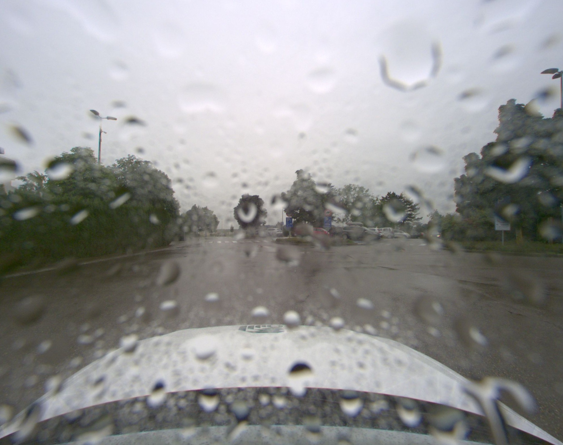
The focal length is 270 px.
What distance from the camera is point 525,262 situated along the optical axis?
11.4 metres

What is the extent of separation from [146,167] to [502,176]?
88.0ft

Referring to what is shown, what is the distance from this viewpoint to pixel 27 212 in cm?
963

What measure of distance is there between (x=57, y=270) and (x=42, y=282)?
81 cm

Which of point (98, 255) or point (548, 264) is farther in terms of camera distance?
point (98, 255)

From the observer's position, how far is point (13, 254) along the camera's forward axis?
905 centimetres

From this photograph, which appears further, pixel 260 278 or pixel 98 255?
pixel 98 255

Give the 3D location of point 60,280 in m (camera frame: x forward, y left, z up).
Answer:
(11.05, 9.76, -2.54)

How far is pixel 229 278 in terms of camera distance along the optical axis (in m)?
7.69

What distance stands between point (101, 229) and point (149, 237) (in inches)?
192

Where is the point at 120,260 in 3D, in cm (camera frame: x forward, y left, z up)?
(1520, 958, -221)

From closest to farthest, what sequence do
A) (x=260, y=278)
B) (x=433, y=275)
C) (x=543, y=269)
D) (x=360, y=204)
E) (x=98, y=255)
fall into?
(x=260, y=278), (x=433, y=275), (x=543, y=269), (x=98, y=255), (x=360, y=204)

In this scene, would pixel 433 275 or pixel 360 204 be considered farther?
pixel 360 204

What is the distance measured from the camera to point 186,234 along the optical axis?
29.1 metres

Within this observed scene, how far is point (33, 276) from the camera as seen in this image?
9.75 m

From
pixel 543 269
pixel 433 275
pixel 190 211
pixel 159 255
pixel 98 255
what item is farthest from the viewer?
pixel 190 211

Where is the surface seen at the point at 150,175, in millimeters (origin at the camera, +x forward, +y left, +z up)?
(25201, 12838, 4518)

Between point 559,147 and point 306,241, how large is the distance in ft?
49.4

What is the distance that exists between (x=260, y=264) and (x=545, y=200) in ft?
47.7

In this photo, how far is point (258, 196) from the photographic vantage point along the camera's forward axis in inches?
1770

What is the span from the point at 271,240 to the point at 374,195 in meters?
46.2

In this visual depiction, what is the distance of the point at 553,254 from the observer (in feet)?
43.4

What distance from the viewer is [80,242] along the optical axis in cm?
1219
